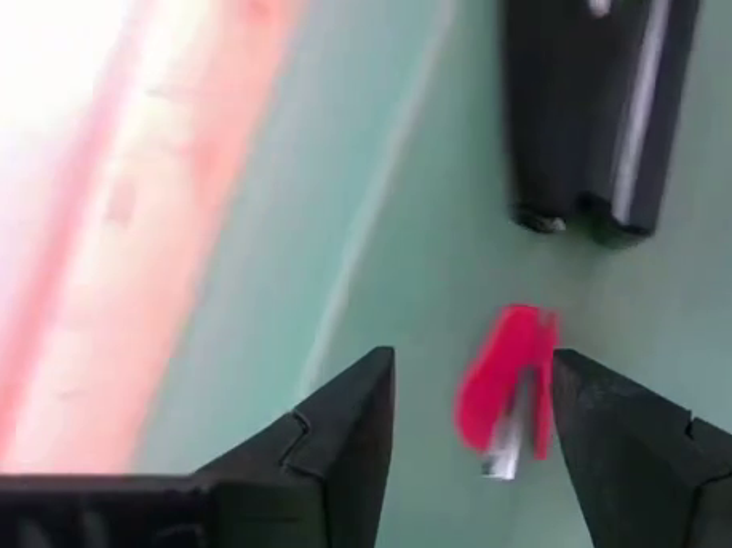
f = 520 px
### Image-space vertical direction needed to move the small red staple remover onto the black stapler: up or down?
up

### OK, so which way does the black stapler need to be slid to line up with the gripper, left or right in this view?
left

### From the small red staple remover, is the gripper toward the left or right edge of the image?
left

